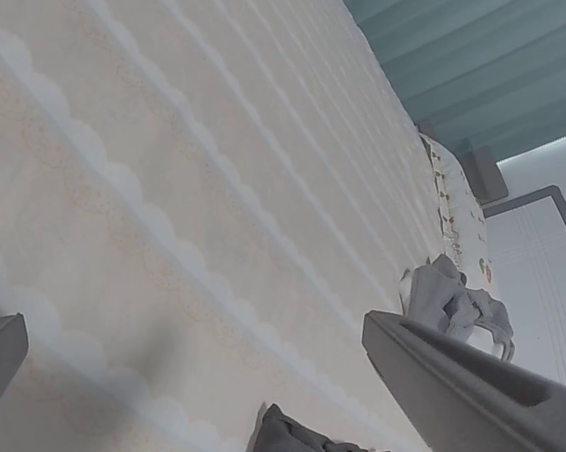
<question>What's the distance from my viewpoint to the spot at pixel (93, 423)? Answer in millimetres. A rough figure will do.</question>
<answer>133 mm.</answer>
<question>Report the depth value at the spot at pixel (327, 68). Answer in millimetres. A rough figure will do.</question>
<answer>565 mm.</answer>
<question>Work out how far the spot at pixel (494, 263) is from the camera's viewpoint. Answer in millimetres. A rough figure will do.</question>
<answer>1369 mm.</answer>
